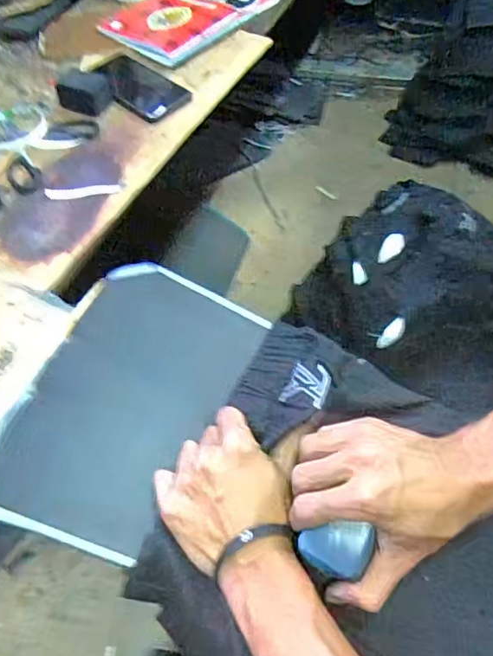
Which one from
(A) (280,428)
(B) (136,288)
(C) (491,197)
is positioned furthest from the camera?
(C) (491,197)

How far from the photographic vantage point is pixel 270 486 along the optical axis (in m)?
0.398

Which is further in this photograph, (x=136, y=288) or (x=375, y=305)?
(x=375, y=305)

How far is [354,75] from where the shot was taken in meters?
1.891

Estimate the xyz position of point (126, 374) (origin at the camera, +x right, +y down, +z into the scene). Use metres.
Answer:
(-0.109, 0.040, 0.479)

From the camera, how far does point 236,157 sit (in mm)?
1650

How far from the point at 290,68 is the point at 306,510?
1.785 m

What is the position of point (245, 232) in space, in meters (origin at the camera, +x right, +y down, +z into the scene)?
(-0.003, -0.290, 1.540)

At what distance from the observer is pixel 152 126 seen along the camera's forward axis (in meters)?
0.659

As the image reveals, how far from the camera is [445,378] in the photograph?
3.240 ft

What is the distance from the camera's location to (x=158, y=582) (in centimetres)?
39.8

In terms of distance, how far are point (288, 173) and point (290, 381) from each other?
137.3 cm

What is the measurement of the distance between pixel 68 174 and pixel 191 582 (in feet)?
1.511

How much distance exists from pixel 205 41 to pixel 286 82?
1198mm

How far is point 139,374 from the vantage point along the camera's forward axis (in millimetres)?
480

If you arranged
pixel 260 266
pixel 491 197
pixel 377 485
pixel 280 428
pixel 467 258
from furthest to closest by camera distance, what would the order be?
pixel 491 197 > pixel 260 266 > pixel 467 258 > pixel 280 428 > pixel 377 485

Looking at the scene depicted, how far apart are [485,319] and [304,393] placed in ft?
2.122

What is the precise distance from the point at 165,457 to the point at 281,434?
102 mm

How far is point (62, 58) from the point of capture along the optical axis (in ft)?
2.440

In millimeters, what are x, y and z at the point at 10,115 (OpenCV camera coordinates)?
(-317, -286, 664)

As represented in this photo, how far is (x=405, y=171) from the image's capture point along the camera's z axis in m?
1.700

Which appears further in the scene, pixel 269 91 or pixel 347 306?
pixel 269 91

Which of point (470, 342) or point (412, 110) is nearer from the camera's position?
point (470, 342)
